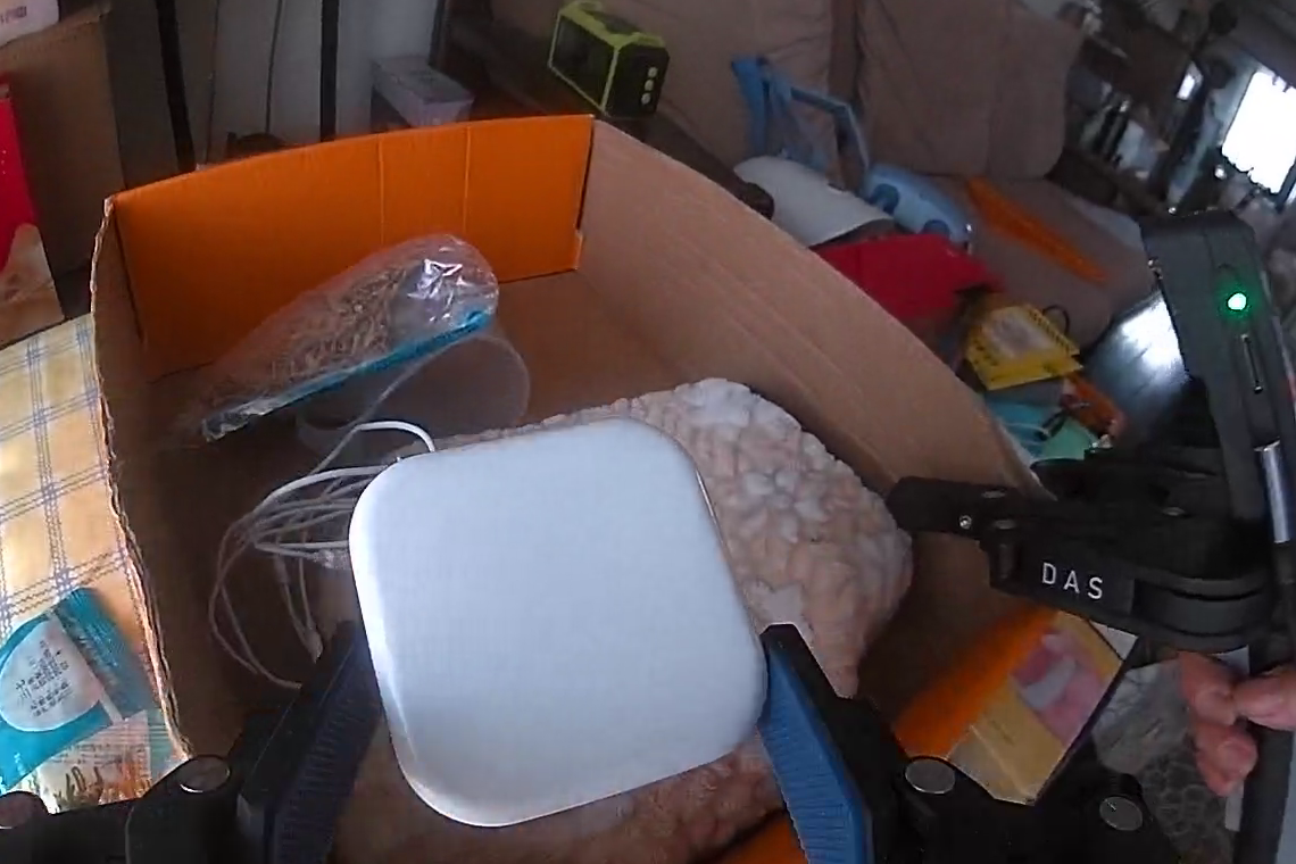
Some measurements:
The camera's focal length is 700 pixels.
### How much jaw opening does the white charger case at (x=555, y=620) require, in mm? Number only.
58

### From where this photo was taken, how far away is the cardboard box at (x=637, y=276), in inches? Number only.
13.7

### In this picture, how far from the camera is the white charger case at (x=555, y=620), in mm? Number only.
104

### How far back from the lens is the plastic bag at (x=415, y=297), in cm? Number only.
22.4

